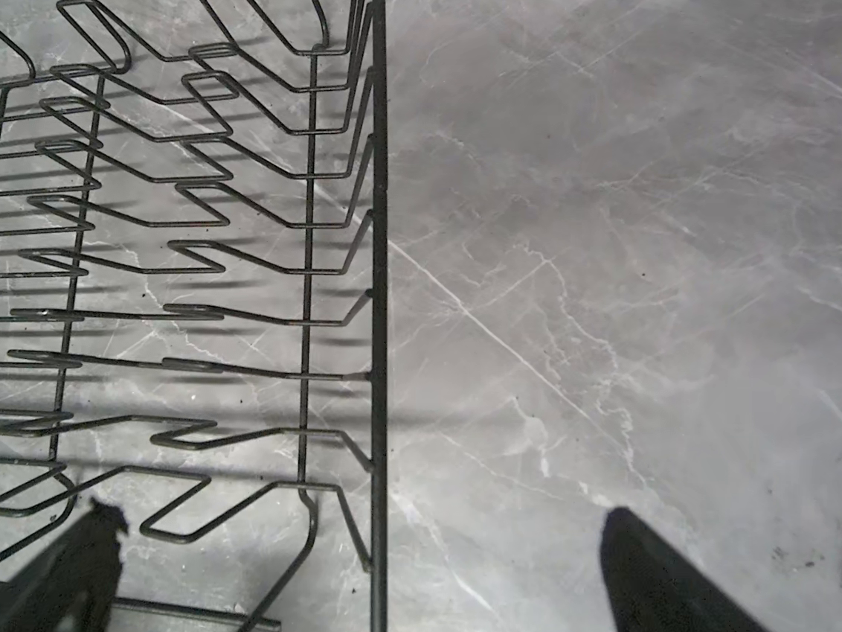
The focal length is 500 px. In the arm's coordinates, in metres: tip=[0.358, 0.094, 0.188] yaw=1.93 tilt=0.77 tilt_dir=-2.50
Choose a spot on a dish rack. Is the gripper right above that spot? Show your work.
Dish rack: at (377, 205)
Where the gripper would land: (438, 445)
Offset right in the image ≈ -0.005 m
Offset up in the image ≈ 0.082 m
Image right, in the arm's axes = (cos(yaw), sin(yaw)) = (cos(1.93), sin(1.93)) = (-0.352, 0.936)
Image up, in the arm's axes = (-sin(yaw), cos(yaw)) = (-0.936, -0.352)
Move = offset right × image right + offset up × image up = -0.005 × (-0.352, 0.936) + 0.082 × (-0.936, -0.352) = (-0.075, -0.034) m
Target = tip + move = (0.358, 0.094) + (-0.075, -0.034) = (0.283, 0.060) m
Length of the move = √((-0.075)² + (-0.034)²) = 0.082 m
Lined up (within 0.02 m)? 0.082 ≥ 0.02, so no
